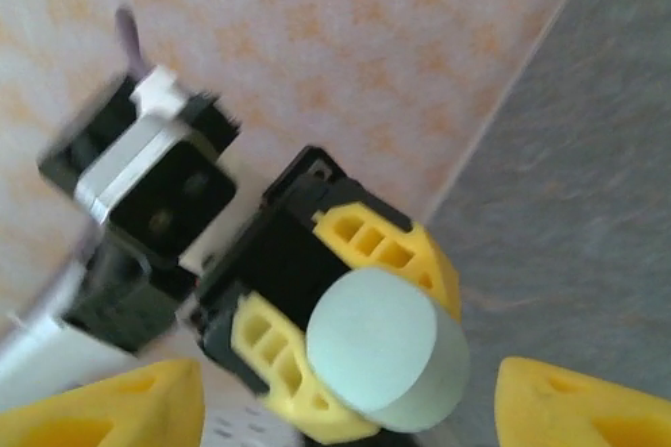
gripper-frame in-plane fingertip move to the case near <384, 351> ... Right 1.0 centimetres, down 3.7 centimetres.
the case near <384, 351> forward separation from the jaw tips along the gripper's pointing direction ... 4.7 centimetres.
